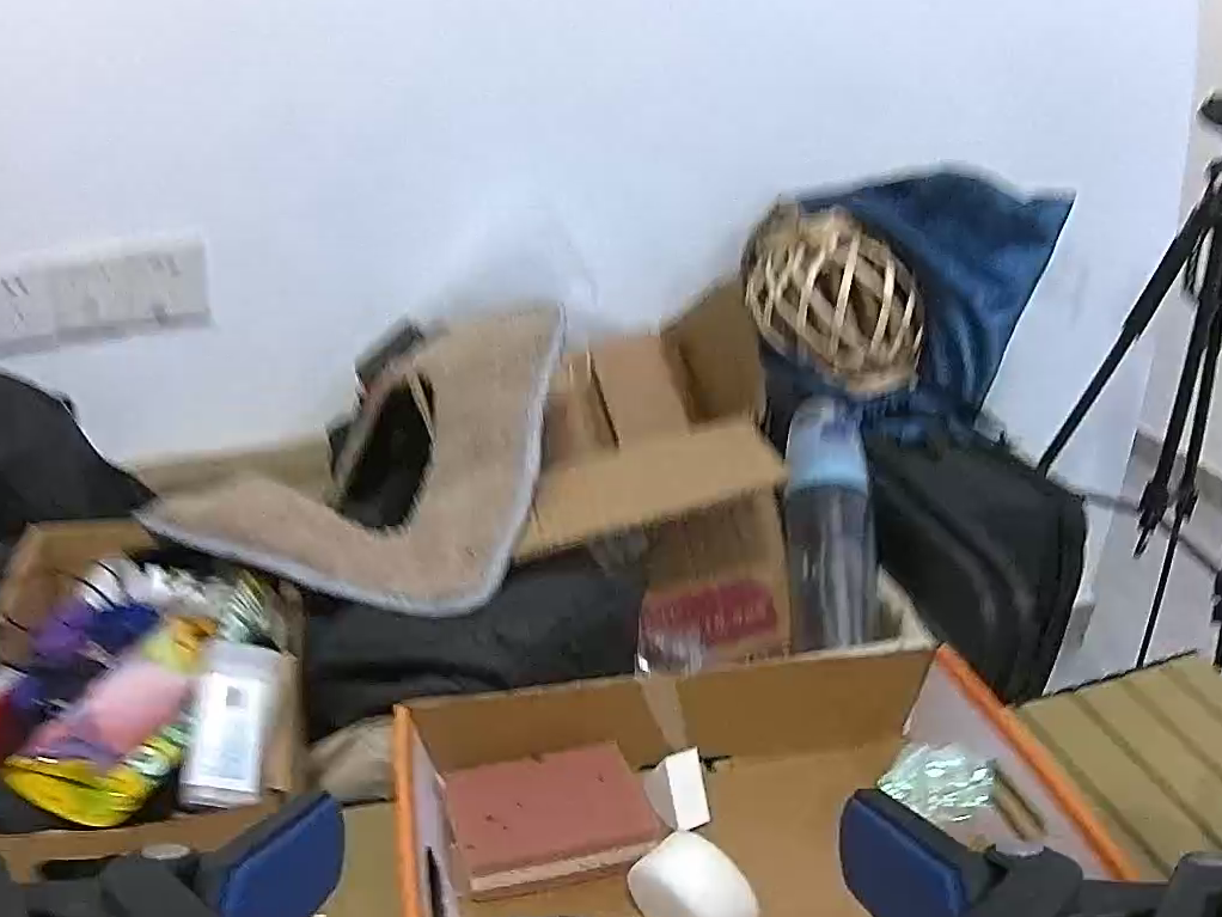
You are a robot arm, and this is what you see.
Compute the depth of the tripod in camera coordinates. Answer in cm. 88.8 cm
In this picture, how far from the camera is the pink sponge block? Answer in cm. 44.7 cm
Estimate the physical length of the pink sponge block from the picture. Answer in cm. 10.3 cm
